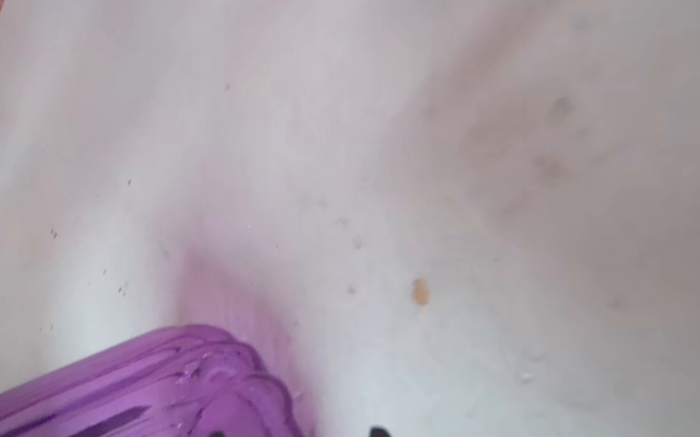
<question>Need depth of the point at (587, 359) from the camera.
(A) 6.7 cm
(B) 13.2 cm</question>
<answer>B</answer>
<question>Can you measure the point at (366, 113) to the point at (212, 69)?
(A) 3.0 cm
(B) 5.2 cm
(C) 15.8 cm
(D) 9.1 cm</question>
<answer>D</answer>
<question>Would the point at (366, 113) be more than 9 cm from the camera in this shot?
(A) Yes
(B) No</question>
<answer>A</answer>
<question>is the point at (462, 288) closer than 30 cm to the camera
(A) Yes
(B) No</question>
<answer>A</answer>
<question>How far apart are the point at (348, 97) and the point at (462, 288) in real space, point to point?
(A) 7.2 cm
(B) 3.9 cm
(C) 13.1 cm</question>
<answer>A</answer>
